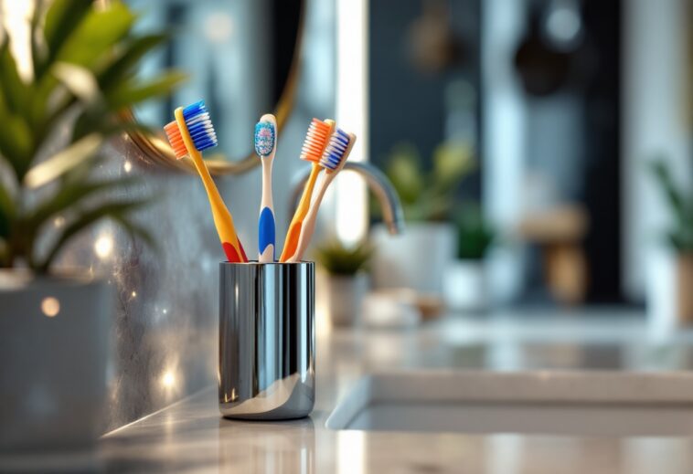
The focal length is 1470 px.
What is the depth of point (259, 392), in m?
1.034
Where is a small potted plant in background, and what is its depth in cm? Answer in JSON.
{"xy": [421, 218], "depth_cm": 217.8}
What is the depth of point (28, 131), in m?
0.834
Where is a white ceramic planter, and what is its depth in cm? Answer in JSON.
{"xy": [413, 257], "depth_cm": 211.3}
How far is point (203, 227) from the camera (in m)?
1.273
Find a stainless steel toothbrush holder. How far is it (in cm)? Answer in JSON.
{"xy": [266, 341], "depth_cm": 102.9}
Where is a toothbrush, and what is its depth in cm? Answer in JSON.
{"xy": [191, 144], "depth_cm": 105.5}
